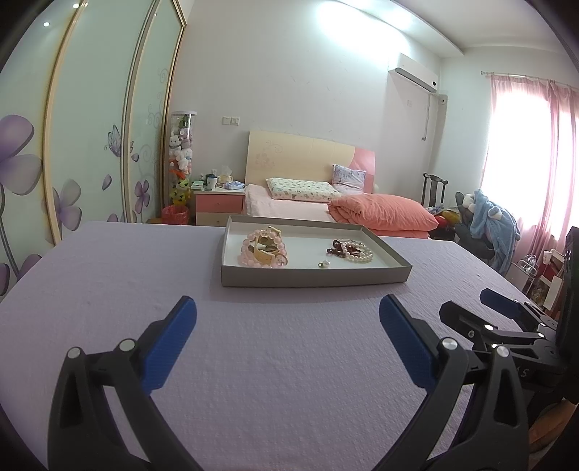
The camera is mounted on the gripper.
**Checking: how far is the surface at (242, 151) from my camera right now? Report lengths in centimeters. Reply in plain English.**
From where the picture was taken, the surface at (242, 151) is about 211.2 centimeters away.

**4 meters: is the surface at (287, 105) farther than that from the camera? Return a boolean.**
false

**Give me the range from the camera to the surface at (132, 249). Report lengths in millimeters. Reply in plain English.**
The camera is separated from the surface at (132, 249) by 338 millimeters.

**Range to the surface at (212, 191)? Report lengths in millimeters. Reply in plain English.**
The estimated depth of the surface at (212, 191) from the camera is 1860 millimeters.

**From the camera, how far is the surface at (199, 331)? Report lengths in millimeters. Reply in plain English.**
In camera coordinates, the surface at (199, 331) has a depth of 216 millimeters.

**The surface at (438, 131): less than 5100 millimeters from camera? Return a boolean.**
true

